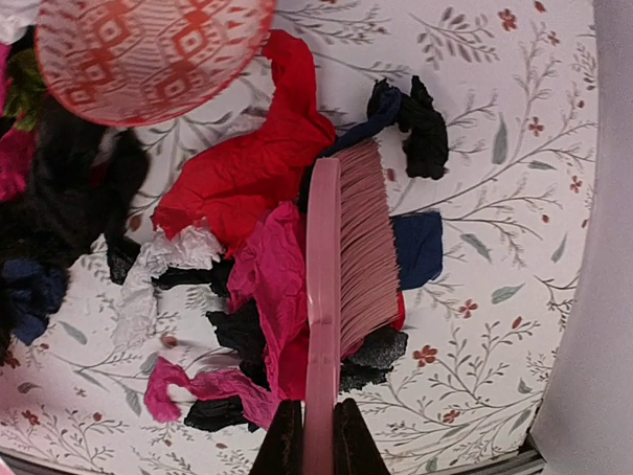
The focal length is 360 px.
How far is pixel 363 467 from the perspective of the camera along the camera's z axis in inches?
2.42

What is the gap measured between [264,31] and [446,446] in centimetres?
34.0

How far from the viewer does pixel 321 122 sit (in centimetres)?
18.3

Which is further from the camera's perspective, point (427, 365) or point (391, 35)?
point (427, 365)

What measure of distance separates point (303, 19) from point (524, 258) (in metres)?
0.223

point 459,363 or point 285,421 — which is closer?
point 285,421

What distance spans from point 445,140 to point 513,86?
2.98 inches

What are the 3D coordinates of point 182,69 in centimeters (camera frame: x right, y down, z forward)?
(-7.2, -9.0, 16.8)

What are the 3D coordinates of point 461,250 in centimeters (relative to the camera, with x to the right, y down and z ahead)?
(9.7, 0.9, 22.6)

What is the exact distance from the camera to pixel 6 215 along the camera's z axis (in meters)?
0.158

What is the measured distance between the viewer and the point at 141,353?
215 mm

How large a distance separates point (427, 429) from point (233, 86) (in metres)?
0.295

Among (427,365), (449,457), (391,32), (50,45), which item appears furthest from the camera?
(449,457)

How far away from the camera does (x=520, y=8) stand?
191mm

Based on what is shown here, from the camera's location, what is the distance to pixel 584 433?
0.266 meters

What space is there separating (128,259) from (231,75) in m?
0.127

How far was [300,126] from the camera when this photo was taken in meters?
0.180

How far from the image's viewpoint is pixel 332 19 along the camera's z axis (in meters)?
0.182

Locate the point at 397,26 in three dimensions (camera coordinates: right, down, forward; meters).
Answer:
(0.049, -0.128, 0.187)

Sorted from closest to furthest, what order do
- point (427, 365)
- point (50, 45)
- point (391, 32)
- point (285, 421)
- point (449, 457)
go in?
point (285, 421) < point (50, 45) < point (391, 32) < point (427, 365) < point (449, 457)

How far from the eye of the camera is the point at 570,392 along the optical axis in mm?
297

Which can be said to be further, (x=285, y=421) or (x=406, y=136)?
(x=406, y=136)

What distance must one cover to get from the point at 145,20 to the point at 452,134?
19.6 cm
